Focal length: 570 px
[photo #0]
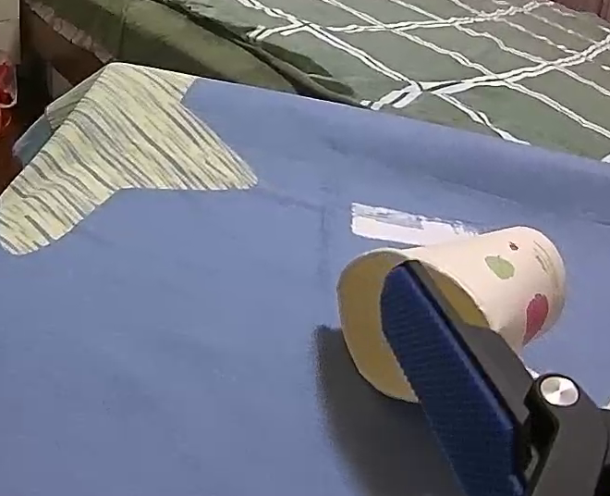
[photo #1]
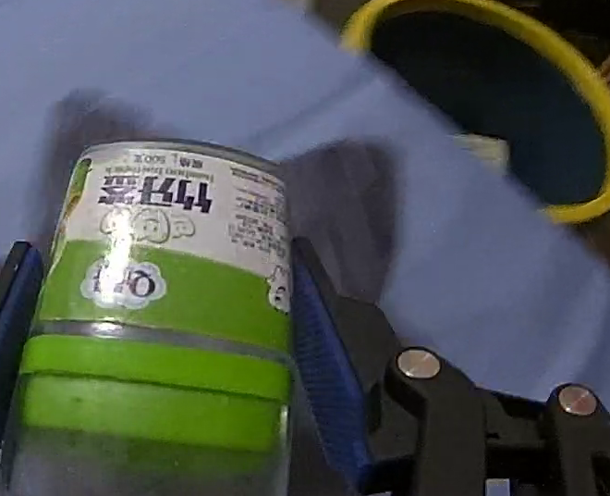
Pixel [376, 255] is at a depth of 21.1 cm.
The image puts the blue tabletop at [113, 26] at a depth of 24.6 cm.
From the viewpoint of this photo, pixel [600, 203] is 32.1 cm away.
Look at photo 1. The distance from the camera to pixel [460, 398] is 7.8 cm.
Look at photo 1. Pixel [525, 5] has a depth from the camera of 53.6 cm.
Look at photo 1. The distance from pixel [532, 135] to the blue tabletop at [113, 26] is 36.9 cm.
